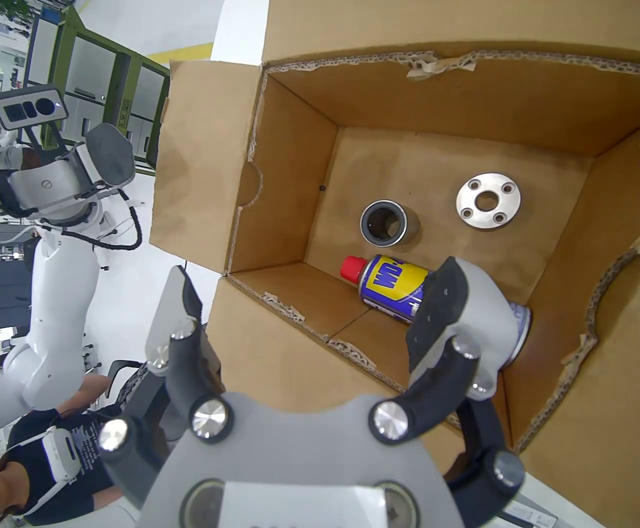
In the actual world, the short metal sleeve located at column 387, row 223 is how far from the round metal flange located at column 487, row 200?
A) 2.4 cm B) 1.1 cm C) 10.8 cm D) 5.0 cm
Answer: C
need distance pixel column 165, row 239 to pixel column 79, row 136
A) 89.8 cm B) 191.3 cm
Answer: B
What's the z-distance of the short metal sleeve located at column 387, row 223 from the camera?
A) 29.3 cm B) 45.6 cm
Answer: A
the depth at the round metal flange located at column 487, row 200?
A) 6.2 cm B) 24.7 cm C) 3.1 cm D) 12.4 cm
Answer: B
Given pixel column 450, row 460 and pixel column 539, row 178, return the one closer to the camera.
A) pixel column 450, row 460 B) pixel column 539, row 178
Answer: A
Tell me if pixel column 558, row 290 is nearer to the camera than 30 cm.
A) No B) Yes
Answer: B
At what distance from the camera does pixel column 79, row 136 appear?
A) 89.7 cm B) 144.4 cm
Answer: B
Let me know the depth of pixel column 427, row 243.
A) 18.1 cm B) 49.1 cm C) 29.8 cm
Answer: C
